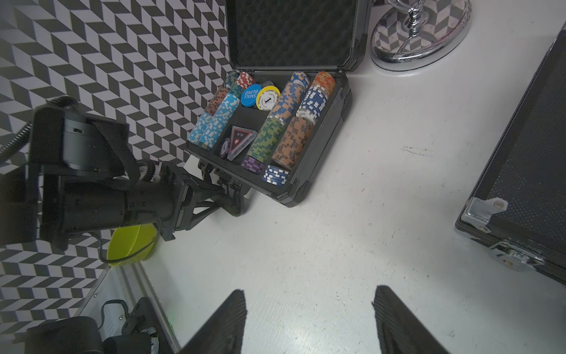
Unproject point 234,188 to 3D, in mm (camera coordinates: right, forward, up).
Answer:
(-96, 355, -12)

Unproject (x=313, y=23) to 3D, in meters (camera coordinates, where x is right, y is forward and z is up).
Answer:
(0.042, 0.329, 0.246)

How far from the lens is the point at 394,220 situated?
0.798 feet

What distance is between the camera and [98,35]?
408mm

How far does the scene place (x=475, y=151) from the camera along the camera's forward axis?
0.231 meters

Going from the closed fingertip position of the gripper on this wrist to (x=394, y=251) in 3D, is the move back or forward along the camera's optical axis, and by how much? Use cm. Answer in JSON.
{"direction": "forward", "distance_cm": 13.6}

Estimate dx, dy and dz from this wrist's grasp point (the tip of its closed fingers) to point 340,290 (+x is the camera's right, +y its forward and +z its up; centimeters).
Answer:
(5.8, 14.7, -7.2)

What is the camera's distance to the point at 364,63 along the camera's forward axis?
1.191 feet

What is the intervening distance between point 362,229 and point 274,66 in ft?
1.041

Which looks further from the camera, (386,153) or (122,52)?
(122,52)

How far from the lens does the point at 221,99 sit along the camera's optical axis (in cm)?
43.3

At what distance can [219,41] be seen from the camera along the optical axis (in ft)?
1.926

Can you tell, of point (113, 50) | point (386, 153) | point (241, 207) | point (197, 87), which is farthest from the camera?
point (197, 87)

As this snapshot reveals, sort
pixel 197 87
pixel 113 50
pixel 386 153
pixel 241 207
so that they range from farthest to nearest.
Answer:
1. pixel 197 87
2. pixel 113 50
3. pixel 241 207
4. pixel 386 153

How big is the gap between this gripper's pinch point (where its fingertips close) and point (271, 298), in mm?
210

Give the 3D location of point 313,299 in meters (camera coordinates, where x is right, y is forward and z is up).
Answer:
(0.032, 0.251, -0.139)

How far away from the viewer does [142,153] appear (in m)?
0.524

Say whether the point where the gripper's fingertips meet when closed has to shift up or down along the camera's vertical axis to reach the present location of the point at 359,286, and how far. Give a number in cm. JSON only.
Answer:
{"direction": "down", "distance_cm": 6.3}

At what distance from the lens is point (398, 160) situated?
26.8 cm

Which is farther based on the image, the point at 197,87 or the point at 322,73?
the point at 197,87

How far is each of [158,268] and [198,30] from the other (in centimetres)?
56.7

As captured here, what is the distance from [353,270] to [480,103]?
0.250 meters

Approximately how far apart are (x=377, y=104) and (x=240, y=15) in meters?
0.329

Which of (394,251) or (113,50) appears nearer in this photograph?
(394,251)

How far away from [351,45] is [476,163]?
0.215m

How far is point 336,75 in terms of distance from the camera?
1.033ft

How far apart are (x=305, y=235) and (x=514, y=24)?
0.394 m
